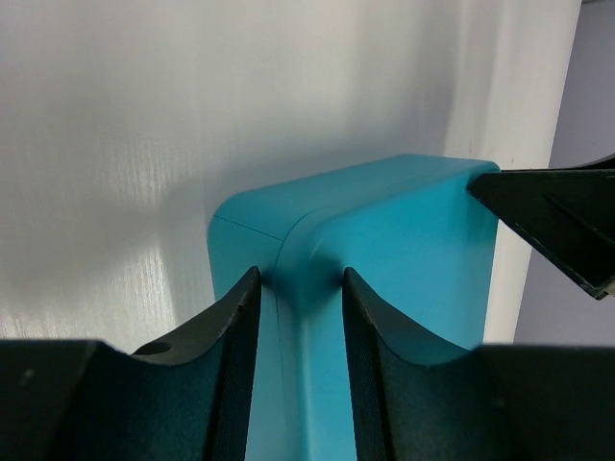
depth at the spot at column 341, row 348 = 15 cm.
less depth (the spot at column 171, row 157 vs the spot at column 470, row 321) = The spot at column 171, row 157.
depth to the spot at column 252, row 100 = 17 cm.
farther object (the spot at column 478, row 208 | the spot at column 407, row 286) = The spot at column 478, row 208.
